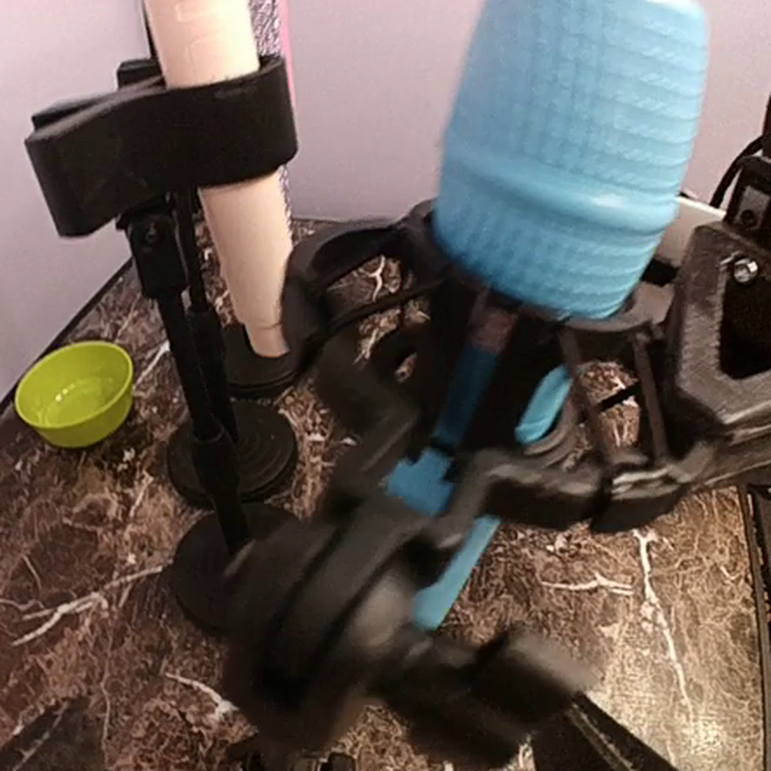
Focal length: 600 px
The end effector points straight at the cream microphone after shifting 36 mm left and 130 mm up.
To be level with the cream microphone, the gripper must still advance 142 mm.
